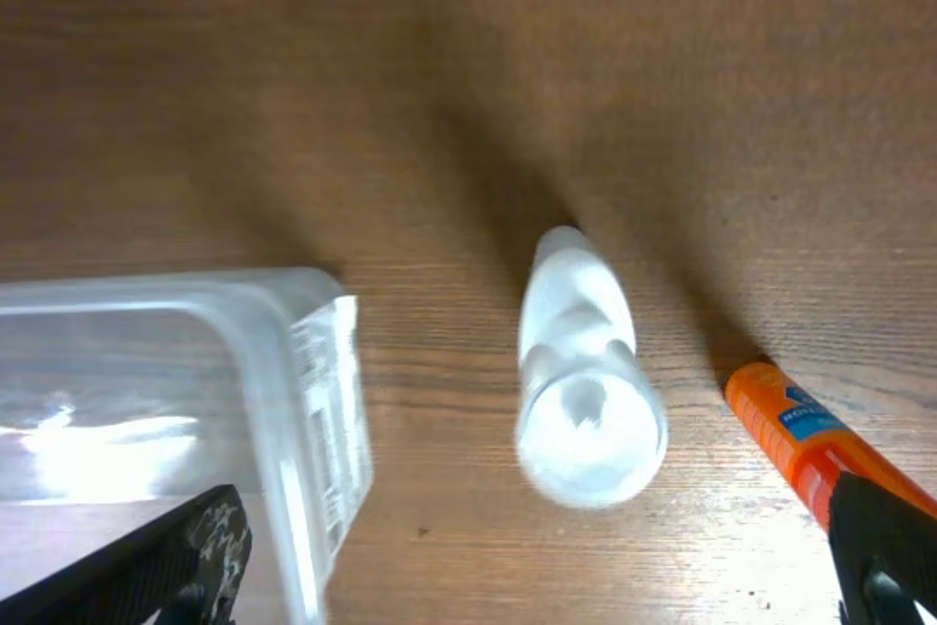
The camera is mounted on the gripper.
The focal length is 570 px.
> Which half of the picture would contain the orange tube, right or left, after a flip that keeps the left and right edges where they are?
Right.
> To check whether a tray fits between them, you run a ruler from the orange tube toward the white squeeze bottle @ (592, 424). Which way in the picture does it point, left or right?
Left.
